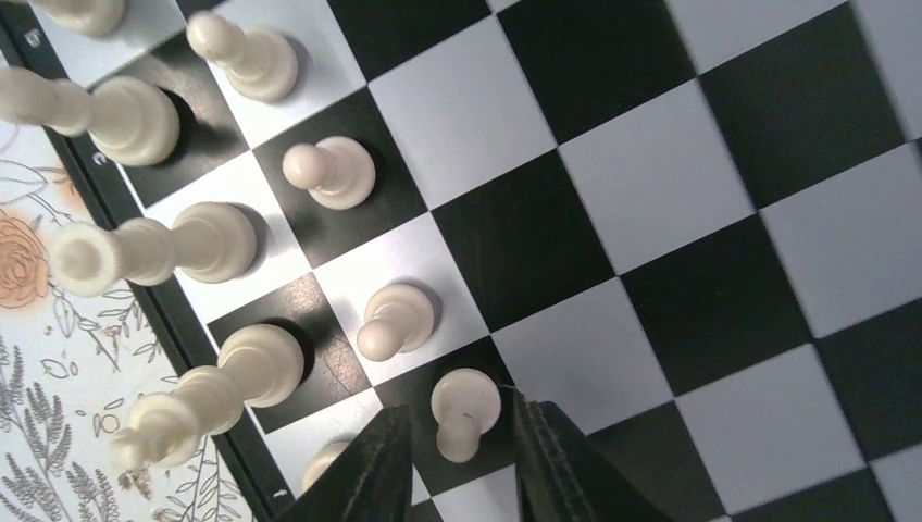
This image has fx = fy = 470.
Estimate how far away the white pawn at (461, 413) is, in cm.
10.5
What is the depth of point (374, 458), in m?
0.068
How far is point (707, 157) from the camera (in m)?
0.099
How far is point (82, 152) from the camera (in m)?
0.113
